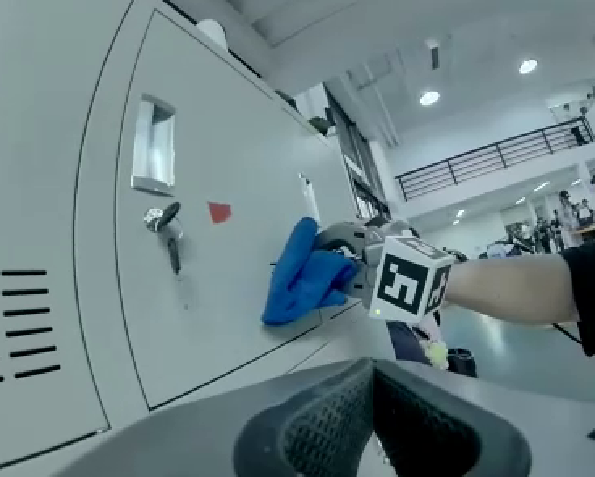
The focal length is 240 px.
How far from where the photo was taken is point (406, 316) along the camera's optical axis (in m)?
0.219

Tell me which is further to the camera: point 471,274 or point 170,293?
point 471,274

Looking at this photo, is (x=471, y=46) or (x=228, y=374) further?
(x=471, y=46)

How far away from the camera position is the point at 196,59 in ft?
0.964

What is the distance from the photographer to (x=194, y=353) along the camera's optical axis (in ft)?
0.648

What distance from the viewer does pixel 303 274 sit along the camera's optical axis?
0.288 meters

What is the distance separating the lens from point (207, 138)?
28.7 cm

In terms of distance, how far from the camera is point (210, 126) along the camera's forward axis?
295 millimetres

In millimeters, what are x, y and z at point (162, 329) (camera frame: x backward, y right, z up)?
(-184, -107, -68)

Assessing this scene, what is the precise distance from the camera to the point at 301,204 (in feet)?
1.432

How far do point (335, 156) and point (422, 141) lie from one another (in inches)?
221.69

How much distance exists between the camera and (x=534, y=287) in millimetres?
206

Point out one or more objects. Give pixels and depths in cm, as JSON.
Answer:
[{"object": "cloth", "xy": [295, 270], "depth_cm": 28.6}]

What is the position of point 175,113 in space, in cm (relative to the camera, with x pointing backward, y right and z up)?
(-25.1, -13.7, 13.1)

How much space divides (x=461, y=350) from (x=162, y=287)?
6.645 ft

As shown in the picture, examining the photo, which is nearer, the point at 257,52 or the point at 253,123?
the point at 253,123

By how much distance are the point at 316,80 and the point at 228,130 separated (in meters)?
1.307

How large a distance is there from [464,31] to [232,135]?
5.000 m
